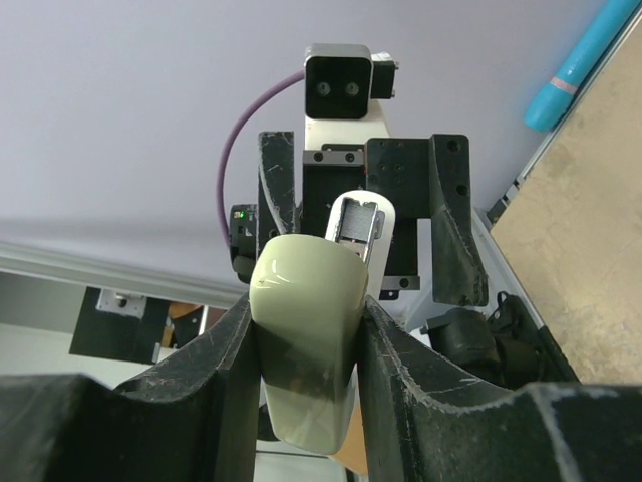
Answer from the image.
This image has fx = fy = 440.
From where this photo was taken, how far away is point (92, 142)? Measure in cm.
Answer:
62.8 centimeters
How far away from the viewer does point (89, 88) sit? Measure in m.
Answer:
0.580 meters
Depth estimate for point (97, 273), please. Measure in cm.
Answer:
75.0 centimeters
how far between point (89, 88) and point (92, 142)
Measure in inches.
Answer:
3.1 inches
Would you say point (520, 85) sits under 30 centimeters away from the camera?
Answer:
No
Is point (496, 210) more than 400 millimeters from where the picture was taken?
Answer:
Yes
